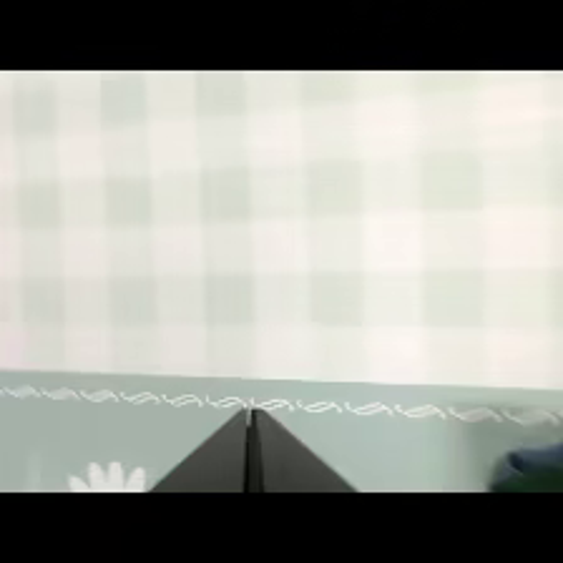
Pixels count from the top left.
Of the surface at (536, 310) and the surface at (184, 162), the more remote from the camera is the surface at (184, 162).
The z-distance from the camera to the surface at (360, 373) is 43 cm.
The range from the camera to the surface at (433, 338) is 42 cm.
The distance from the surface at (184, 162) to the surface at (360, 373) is 22 cm.
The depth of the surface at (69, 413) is 50 cm.
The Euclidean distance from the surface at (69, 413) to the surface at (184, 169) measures 23 cm.
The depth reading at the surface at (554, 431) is 40 cm.
